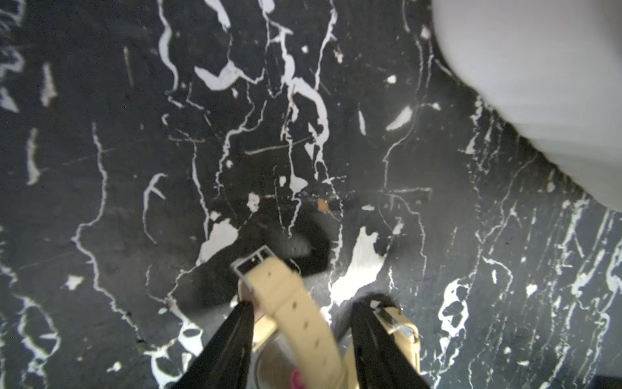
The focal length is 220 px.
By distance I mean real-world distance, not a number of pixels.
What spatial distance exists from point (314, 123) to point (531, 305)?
212 mm

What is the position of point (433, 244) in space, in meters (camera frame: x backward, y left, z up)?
(-0.126, -0.075, -0.030)

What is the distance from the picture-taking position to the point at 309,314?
0.280 ft

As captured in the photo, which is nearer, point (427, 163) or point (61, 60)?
point (61, 60)

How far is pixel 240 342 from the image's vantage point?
7.5 cm

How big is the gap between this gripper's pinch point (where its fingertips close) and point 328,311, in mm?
29

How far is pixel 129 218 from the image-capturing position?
85 mm

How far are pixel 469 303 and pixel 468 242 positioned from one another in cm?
4.5

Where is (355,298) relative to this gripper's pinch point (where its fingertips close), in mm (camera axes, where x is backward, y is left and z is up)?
(-26, -28, -6)

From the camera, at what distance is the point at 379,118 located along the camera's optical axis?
0.101m

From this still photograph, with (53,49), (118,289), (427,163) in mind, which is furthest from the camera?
(427,163)

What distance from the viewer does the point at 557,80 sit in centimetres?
7.5

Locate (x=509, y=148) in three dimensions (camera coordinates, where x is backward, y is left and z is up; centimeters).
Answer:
(-12.4, -11.7, 2.2)

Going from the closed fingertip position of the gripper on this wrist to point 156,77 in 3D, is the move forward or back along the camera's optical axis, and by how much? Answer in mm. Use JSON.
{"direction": "back", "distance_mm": 19}

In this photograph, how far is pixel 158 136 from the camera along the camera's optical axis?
0.081m

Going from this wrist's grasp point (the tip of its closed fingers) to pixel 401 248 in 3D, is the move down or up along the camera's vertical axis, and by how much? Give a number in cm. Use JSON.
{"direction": "up", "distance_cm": 2.0}

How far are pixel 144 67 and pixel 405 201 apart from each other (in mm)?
124

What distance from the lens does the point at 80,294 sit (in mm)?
86

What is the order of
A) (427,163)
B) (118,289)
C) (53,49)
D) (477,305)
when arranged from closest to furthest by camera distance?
(53,49), (118,289), (427,163), (477,305)

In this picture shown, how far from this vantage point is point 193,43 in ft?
0.253

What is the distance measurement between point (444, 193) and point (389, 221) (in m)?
0.035

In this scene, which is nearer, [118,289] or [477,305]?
[118,289]

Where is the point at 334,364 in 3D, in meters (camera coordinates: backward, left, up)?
(-0.084, -0.012, -0.063)

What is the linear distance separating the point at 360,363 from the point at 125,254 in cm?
10.0

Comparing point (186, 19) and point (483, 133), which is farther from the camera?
point (483, 133)

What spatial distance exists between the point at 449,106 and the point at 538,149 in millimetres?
59

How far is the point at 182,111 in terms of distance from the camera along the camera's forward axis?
0.266ft
